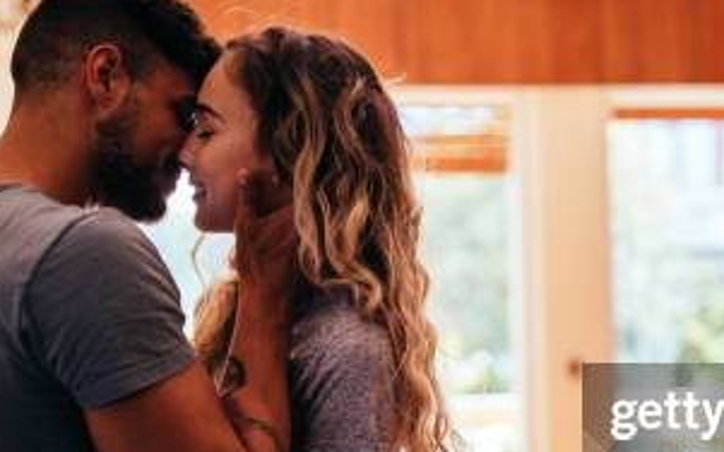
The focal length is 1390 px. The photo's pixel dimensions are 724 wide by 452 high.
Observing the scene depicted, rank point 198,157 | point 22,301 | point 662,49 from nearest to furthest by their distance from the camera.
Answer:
point 22,301 < point 198,157 < point 662,49

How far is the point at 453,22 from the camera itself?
5231 millimetres

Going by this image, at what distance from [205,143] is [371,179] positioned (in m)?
0.17

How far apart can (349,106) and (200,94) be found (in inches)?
6.0

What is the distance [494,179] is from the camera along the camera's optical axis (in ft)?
20.4

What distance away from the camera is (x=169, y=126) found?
1.43m

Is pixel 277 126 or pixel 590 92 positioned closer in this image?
pixel 277 126

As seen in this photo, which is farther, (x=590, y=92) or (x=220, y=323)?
(x=590, y=92)

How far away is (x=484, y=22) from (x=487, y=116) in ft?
2.55

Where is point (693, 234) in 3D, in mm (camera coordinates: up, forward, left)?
(-38, 6349, -1531)

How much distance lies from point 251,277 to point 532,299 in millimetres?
4206

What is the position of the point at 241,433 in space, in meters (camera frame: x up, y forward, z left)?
(-0.19, 1.25, 0.11)

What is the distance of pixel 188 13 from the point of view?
1454 mm

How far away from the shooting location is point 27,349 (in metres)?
1.16

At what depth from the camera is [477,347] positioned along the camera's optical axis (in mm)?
6504

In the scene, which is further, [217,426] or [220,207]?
[220,207]

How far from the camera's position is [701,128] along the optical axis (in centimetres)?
621

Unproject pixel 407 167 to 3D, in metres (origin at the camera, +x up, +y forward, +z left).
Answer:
(0.06, 1.49, -0.05)

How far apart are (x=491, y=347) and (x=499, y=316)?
7.0 inches

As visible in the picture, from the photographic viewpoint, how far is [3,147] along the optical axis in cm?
136

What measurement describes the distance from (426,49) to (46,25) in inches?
153

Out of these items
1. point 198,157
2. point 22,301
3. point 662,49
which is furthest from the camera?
point 662,49

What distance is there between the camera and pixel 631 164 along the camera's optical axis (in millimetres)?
6326
